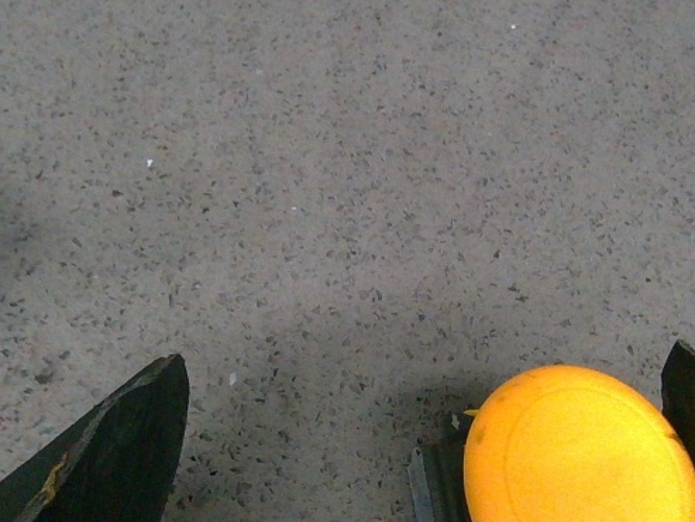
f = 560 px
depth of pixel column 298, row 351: 17 cm
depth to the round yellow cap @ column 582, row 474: 8 cm
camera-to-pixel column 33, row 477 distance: 7 cm
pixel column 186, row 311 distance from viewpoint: 17 cm
